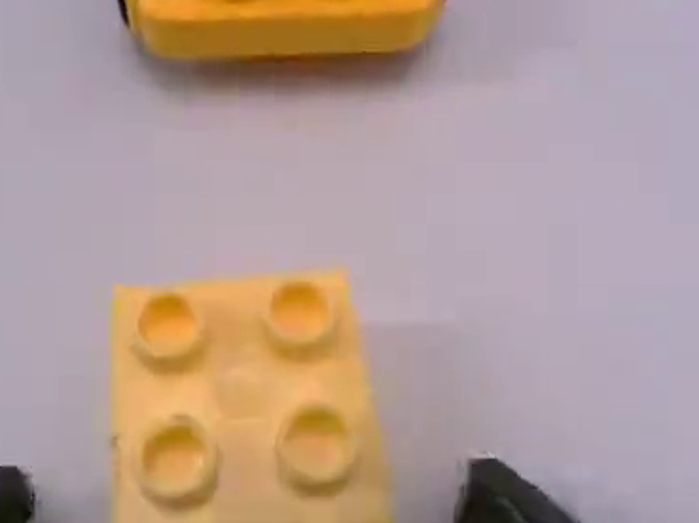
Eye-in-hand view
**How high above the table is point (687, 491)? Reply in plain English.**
Measured up from the table, point (687, 491) is at 0 cm.

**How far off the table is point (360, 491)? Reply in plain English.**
Point (360, 491) is 3 cm above the table.

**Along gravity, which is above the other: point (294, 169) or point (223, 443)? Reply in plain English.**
The one that's higher is point (223, 443).

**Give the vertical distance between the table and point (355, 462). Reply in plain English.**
Relative to the table, the height of point (355, 462) is 3 cm.

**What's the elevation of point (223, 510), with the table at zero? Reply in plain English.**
Relative to the table, the height of point (223, 510) is 3 cm.

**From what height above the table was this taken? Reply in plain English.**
The lens's height over the table is 11 cm.

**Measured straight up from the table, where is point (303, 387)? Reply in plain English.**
Relative to the table, the height of point (303, 387) is 3 cm.

